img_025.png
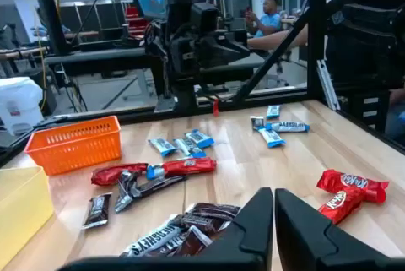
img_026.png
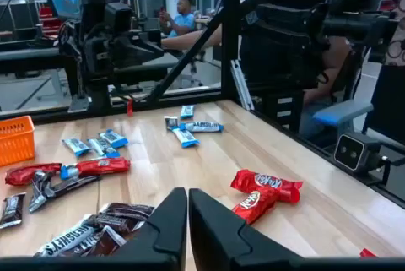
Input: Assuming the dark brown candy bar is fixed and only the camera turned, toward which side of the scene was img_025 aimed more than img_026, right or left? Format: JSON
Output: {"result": "left"}
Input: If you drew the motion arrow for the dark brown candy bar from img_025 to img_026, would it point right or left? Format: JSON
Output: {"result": "left"}
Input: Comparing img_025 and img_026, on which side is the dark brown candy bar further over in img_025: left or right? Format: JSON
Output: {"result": "right"}
